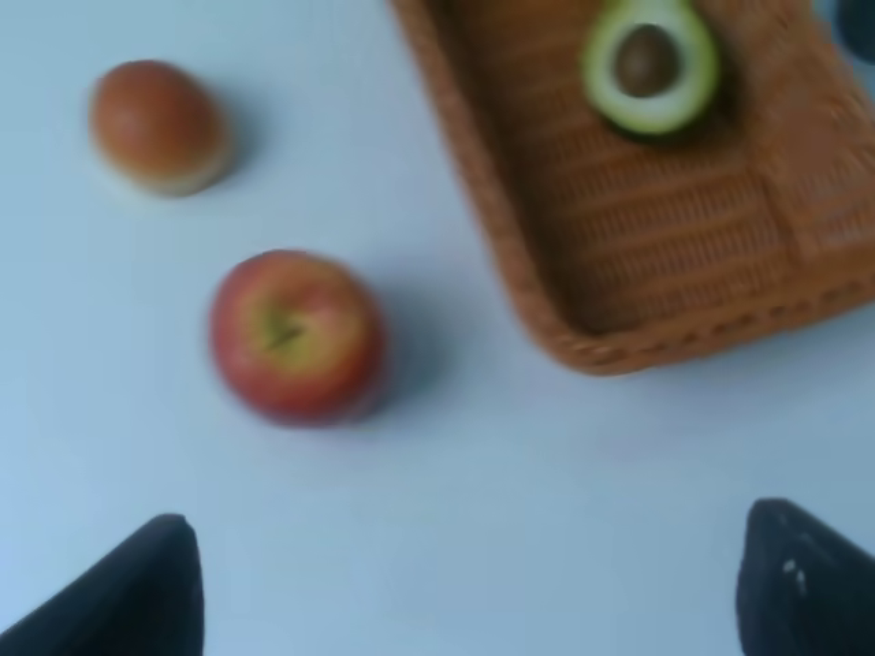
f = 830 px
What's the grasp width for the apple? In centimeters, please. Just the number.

7

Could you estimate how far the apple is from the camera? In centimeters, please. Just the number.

35

